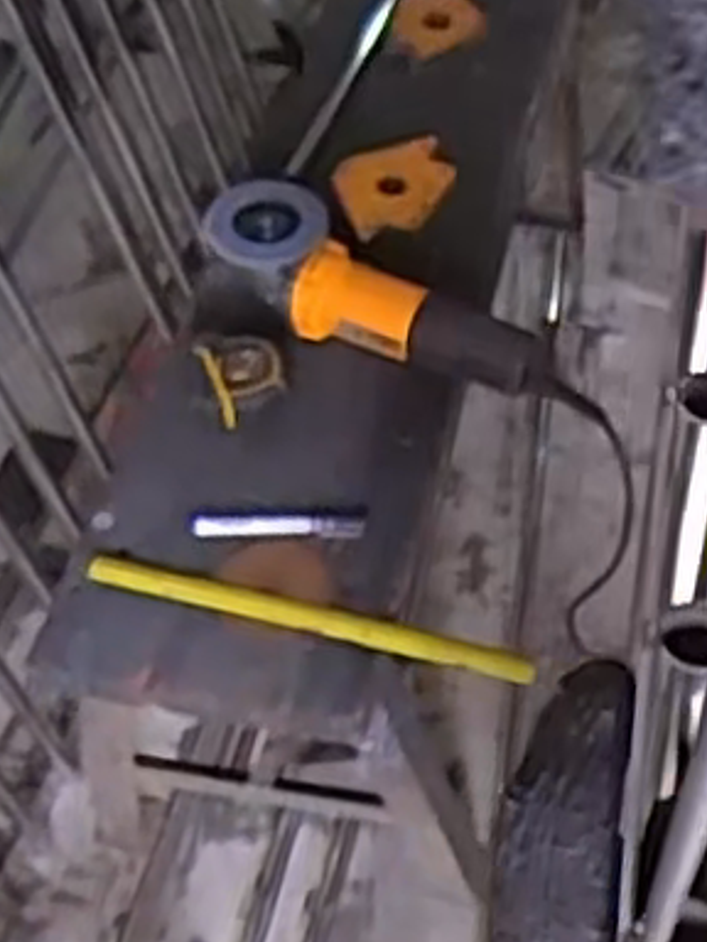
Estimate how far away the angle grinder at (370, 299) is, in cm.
125.2
